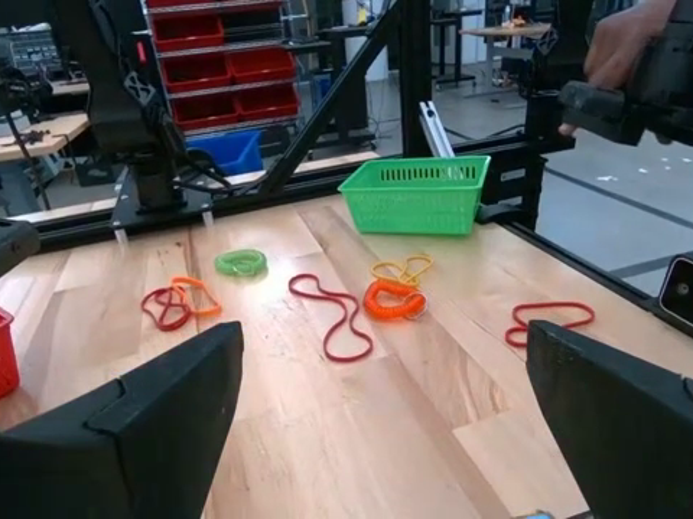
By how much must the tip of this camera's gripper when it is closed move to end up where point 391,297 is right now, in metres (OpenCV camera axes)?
(0.029, 0.013, 0.295)

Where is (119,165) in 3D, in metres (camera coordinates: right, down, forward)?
(-0.281, -0.117, 0.575)

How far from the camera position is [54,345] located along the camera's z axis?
388 millimetres

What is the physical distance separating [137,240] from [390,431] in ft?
1.413

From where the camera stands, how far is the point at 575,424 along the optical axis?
3.44 inches

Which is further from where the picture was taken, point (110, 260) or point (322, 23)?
point (322, 23)

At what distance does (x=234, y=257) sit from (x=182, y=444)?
0.434 metres

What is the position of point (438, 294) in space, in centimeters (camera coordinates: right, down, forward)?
(7.9, 3.1, 40.7)

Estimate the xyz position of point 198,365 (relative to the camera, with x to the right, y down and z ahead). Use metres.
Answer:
(-0.026, 0.019, 0.081)

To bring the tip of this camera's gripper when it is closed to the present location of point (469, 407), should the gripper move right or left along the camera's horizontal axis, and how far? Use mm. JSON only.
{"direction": "right", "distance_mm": 67}

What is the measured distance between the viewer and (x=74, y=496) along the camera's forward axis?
0.051 m

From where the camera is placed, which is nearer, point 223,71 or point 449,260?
point 449,260

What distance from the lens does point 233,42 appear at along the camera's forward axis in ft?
11.731

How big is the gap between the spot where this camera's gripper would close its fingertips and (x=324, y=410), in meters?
0.206

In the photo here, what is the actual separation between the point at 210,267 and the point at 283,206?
0.554 ft

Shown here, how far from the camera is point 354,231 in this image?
1.774ft

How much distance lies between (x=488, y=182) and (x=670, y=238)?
201.3 centimetres

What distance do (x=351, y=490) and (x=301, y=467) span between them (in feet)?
0.107

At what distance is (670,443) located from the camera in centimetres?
6.5

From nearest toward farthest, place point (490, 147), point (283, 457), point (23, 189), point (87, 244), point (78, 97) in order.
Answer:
point (283, 457)
point (87, 244)
point (490, 147)
point (23, 189)
point (78, 97)

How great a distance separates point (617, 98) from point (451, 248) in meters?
0.202

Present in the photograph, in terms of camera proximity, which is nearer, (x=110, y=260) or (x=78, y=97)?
(x=110, y=260)

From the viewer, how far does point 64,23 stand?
463mm

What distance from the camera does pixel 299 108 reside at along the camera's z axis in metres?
3.652

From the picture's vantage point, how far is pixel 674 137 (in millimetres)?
319

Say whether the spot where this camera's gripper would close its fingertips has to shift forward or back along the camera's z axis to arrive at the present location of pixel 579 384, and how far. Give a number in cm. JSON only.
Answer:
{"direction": "back", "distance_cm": 2.4}

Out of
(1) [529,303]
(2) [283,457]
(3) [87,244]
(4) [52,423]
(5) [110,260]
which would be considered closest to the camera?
(4) [52,423]
